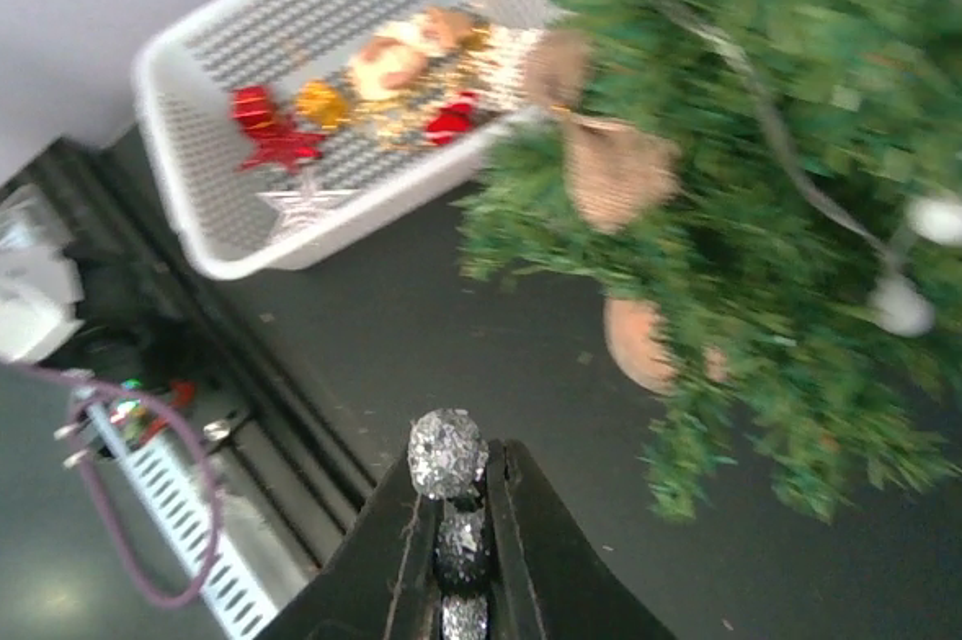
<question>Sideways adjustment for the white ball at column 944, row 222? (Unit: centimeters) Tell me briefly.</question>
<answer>It's 12.9 cm right.</answer>
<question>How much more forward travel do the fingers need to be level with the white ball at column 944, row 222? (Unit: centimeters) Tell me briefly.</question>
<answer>Looks like 8.6 cm.</answer>
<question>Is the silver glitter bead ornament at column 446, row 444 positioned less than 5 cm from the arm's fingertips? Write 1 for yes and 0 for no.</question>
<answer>1</answer>
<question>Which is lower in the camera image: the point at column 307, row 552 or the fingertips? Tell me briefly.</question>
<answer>In the camera image, the point at column 307, row 552 appears lower than the fingertips.</answer>
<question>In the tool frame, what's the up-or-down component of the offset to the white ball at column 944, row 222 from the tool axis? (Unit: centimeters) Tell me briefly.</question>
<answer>Target offset 0.4 cm up.</answer>
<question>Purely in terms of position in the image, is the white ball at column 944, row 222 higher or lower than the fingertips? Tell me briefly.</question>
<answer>The white ball at column 944, row 222 is higher in the image.</answer>
